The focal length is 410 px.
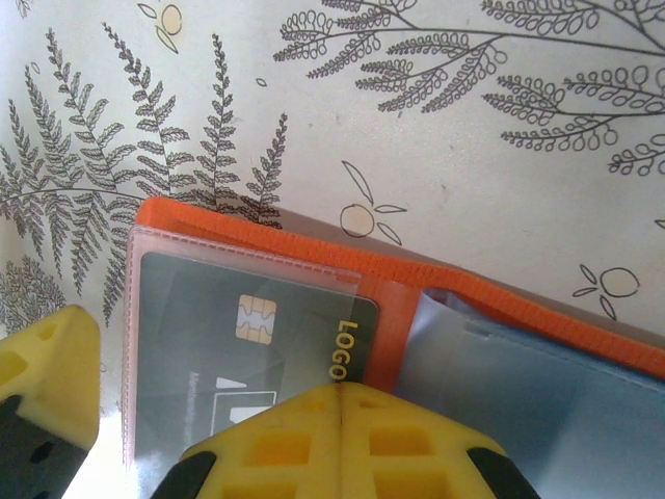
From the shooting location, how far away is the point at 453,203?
8.3 centimetres

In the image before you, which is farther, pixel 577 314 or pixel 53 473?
pixel 53 473

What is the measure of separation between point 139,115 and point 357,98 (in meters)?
0.07

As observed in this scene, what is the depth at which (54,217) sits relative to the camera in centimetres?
15.4

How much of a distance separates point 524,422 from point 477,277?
0.03 m

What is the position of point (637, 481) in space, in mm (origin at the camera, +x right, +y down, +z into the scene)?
(54, 42, 72)

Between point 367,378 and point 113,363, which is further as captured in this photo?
point 113,363

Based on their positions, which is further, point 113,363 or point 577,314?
point 113,363

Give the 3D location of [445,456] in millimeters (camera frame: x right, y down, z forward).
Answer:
(17, 32, 61)

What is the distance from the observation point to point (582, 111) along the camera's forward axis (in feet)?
0.23

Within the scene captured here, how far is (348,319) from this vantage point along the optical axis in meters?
0.09

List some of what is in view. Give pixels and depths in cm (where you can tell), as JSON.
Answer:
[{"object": "holder", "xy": [395, 327], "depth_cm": 8.8}, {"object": "clear sleeve", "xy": [240, 259]}, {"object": "card", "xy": [209, 323], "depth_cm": 9.6}]

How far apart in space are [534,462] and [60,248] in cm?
17.1

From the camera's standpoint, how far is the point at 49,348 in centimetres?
11.0

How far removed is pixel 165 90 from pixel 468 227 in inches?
3.54

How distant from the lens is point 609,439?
0.233 ft

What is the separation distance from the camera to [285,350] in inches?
3.68

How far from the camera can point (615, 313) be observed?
0.07 meters
